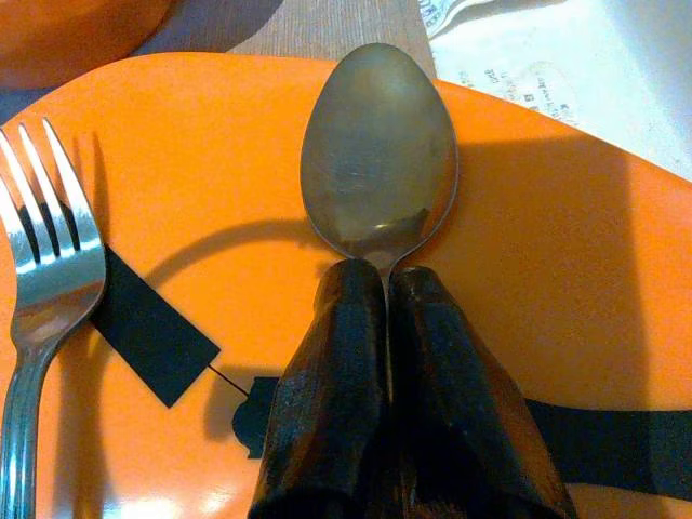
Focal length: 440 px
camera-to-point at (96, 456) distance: 10.0 cm
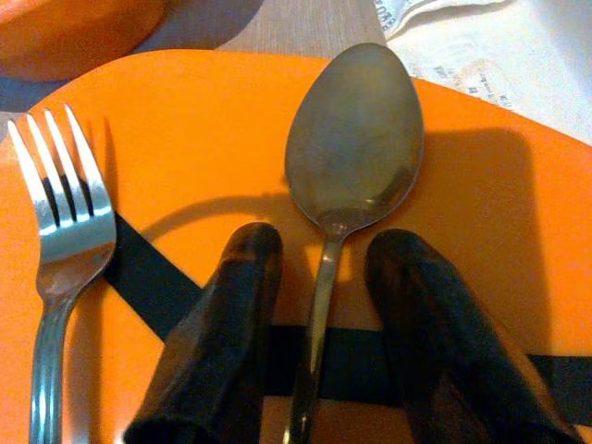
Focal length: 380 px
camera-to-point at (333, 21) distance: 15.1 cm
